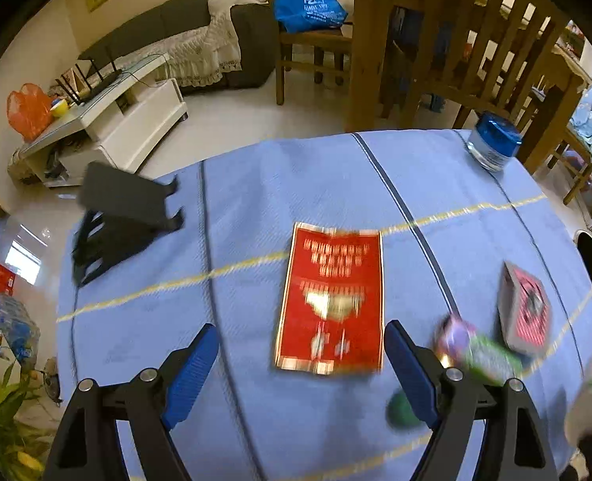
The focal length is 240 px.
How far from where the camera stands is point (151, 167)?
96.0cm

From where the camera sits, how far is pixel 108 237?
0.610 ft

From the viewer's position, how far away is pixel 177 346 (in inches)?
5.62

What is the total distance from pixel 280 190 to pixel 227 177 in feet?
0.182

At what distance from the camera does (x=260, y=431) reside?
11.4cm

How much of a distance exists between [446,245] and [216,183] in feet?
0.691

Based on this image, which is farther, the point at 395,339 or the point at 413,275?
the point at 413,275

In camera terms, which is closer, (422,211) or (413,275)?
(413,275)

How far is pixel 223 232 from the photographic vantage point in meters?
0.187

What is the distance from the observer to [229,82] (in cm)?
121.4

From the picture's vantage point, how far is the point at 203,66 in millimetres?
1088

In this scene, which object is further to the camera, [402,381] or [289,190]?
[289,190]

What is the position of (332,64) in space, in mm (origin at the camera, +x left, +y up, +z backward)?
(-211, 1057, -1160)

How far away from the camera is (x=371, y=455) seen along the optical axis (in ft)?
0.330

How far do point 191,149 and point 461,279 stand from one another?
1.128 metres

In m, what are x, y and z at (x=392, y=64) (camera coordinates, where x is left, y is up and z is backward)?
(-0.300, 0.574, -0.582)

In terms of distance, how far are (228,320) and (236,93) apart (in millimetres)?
1484

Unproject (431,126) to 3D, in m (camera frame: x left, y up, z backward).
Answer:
(-0.698, 0.613, -1.029)

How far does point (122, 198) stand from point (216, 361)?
154mm

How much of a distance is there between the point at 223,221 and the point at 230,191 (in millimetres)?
33

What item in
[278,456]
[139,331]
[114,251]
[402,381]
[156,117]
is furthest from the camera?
[156,117]

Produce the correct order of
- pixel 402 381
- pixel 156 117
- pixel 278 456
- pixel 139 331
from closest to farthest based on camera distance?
pixel 402 381
pixel 278 456
pixel 139 331
pixel 156 117

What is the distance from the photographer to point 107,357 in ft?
0.447
